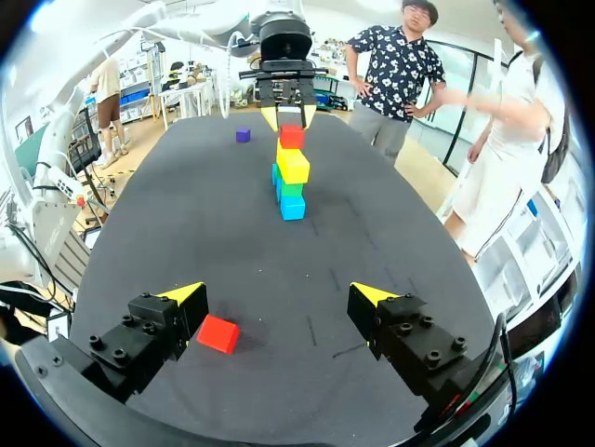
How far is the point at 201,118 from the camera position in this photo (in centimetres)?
64.2

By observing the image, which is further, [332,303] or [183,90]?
[183,90]

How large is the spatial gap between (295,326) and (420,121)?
15.042 feet

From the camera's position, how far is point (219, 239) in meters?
0.262

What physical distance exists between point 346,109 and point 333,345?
4420mm

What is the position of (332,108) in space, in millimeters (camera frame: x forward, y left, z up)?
(3552, -976, 2251)

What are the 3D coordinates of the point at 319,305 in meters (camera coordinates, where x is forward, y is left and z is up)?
(0.206, -0.039, -0.101)

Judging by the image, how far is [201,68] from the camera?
1.654 m

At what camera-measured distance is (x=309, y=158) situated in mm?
448

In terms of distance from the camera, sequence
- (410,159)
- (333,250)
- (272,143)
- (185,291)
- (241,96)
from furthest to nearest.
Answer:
(241,96), (410,159), (272,143), (333,250), (185,291)

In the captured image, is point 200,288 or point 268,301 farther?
point 268,301

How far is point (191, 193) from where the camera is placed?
0.329m

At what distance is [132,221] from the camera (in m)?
0.268

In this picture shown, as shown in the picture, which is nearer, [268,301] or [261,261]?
[268,301]

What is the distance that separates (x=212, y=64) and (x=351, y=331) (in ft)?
13.629

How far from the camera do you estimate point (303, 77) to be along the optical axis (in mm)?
243

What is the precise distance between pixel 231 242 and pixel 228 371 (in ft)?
0.546

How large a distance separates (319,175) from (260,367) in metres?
0.352

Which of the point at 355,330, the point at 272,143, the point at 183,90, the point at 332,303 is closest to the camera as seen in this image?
the point at 355,330

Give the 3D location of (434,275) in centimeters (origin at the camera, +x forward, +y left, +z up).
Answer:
(23.7, -23.8, -9.2)

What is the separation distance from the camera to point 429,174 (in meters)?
2.085

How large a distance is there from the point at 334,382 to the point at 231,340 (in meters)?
0.113

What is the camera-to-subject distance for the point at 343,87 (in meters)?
3.461
